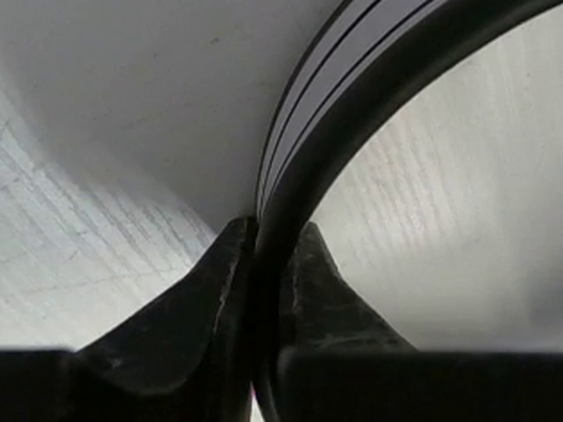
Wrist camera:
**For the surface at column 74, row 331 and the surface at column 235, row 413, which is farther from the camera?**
The surface at column 74, row 331.

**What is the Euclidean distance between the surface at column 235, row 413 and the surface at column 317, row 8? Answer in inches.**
2.7 inches.

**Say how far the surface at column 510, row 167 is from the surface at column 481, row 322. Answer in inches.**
2.0 inches.

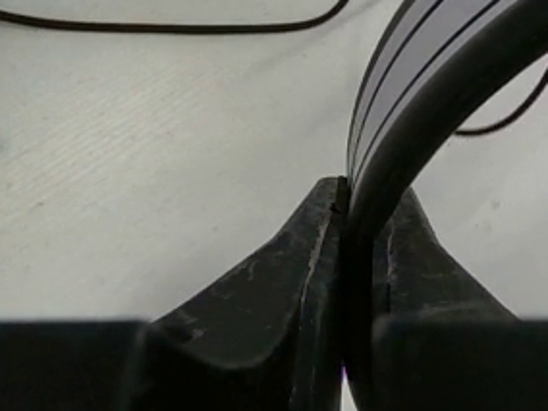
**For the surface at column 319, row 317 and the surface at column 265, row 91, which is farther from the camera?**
The surface at column 265, row 91.

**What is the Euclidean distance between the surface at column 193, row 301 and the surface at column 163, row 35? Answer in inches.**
12.8 inches.

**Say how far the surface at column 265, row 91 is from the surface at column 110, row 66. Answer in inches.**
3.2 inches.

